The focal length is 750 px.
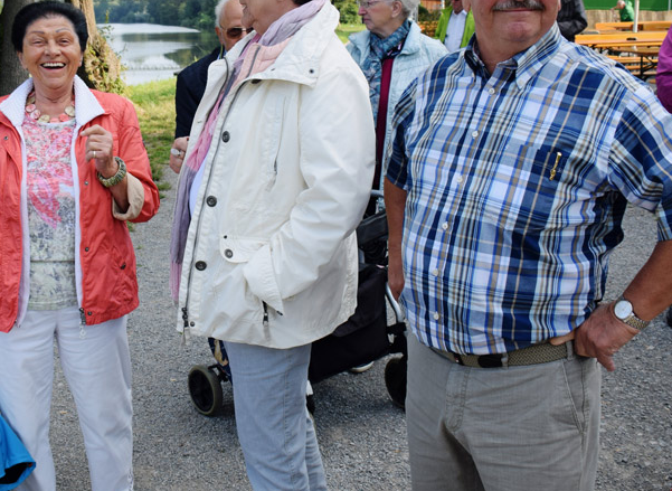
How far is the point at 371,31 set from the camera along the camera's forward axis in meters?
4.38

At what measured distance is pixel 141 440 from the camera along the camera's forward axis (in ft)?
12.1

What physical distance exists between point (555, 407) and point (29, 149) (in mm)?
2027

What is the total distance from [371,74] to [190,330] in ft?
8.09

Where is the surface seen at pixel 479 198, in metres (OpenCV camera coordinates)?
(0.35, -0.11, 1.82)

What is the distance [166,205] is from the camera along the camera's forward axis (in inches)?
319

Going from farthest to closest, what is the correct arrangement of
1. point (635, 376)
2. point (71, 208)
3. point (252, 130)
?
point (635, 376)
point (71, 208)
point (252, 130)

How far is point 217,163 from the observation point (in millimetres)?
2196

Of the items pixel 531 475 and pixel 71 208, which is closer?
pixel 531 475

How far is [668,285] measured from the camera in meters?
1.80

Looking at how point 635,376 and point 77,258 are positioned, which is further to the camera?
point 635,376

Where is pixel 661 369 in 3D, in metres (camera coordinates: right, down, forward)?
(1.81, 0.69, 4.19)

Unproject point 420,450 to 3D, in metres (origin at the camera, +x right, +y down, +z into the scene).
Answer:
(0.24, 0.58, 2.14)

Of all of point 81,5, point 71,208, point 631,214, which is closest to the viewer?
point 71,208

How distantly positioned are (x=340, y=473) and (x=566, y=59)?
2.23 m

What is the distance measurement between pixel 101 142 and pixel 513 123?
1.50 m

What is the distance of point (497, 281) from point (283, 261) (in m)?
0.62

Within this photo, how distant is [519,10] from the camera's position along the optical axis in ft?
5.99

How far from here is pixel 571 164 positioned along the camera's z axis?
173 cm

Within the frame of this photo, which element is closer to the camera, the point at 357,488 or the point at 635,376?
the point at 357,488

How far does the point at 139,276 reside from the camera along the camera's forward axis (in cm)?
588

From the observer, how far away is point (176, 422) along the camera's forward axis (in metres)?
3.85

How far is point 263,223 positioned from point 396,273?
1.60 ft
